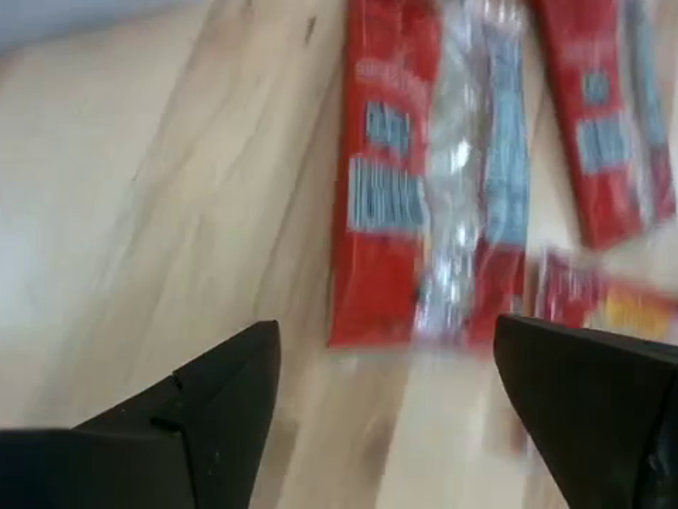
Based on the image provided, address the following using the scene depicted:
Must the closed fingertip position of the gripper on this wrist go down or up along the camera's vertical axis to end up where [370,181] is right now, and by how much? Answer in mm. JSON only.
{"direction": "up", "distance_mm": 51}

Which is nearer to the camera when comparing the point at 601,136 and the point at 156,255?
the point at 156,255

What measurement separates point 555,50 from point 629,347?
26.0 centimetres

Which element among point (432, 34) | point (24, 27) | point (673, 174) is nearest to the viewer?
point (24, 27)

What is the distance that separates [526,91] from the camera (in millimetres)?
277

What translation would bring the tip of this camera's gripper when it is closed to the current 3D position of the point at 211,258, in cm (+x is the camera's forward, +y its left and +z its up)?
(6.1, 5.9, 1.9)

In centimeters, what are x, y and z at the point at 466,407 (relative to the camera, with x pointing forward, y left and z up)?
(21.6, -6.1, -7.3)

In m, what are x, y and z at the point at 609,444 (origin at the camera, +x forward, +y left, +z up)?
(0.066, -0.040, -0.028)

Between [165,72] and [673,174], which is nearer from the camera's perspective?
[165,72]

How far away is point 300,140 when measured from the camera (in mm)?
197

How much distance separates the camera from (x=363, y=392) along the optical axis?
19.1cm

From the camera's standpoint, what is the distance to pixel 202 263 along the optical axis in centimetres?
16.9

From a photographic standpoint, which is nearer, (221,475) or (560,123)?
(221,475)

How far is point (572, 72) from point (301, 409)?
0.826 ft

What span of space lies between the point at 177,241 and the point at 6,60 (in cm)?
7.7

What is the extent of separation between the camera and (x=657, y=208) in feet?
0.98

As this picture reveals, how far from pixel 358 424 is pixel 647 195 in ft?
0.81

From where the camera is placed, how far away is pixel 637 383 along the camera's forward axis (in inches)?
2.56

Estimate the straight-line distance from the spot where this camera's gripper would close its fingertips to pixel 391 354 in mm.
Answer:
96

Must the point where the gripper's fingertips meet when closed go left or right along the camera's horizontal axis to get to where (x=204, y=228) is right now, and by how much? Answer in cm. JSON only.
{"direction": "left", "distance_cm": 6.2}

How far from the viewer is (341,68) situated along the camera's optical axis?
0.21 metres

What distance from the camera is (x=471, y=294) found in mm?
212

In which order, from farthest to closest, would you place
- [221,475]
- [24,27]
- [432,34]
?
[432,34]
[24,27]
[221,475]

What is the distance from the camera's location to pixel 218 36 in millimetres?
187

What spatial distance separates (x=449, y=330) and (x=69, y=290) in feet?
0.49

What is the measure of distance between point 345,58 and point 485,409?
0.18 metres

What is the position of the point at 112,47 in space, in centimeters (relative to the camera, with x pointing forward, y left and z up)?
(16.5, 8.1, 7.4)
